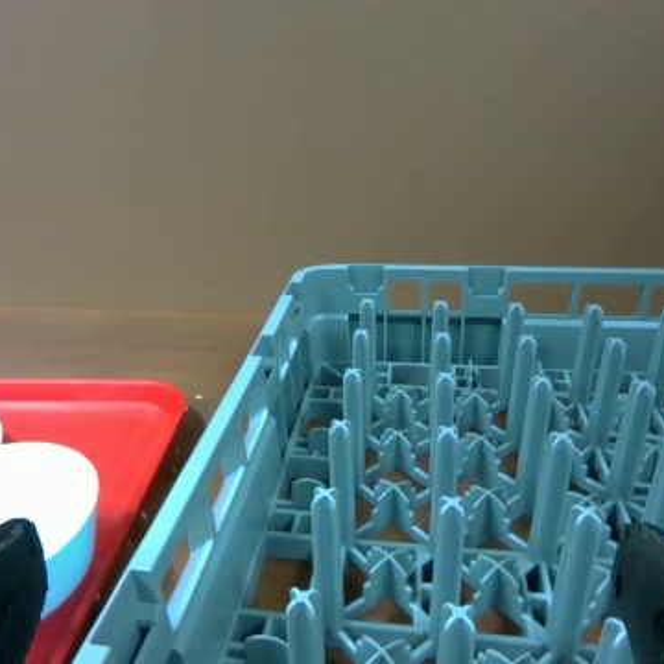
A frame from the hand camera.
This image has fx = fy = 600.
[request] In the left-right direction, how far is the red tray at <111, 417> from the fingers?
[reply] Lining my fingers up with the red tray at <111, 417> takes a sideways move of 17.4 cm to the left.
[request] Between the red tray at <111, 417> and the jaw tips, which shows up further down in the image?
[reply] The jaw tips are further down in the image.
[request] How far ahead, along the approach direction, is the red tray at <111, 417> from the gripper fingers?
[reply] The axial distance from the jaws to the red tray at <111, 417> is 32.6 cm.
